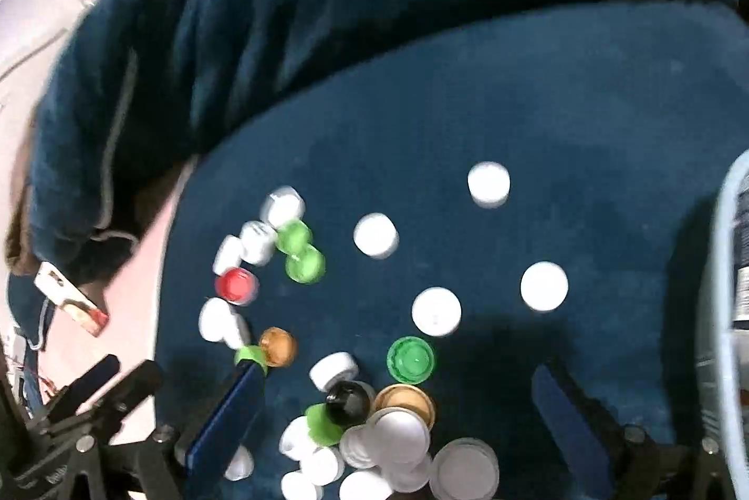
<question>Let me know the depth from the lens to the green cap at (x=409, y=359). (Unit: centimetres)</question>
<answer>Close to 19.6 cm.</answer>
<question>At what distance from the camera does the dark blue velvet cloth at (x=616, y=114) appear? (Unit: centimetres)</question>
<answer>It's 20.6 cm away.</answer>
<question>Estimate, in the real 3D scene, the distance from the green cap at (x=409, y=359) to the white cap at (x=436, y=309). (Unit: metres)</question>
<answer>0.036 m or so.</answer>
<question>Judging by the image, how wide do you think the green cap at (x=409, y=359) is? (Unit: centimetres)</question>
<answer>Maybe 3.0 cm.</answer>
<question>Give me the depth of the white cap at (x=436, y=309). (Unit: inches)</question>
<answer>The camera is 8.1 in from the white cap at (x=436, y=309).</answer>
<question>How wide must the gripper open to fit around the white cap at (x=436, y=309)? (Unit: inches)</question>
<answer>I'd put it at 1.2 in.</answer>
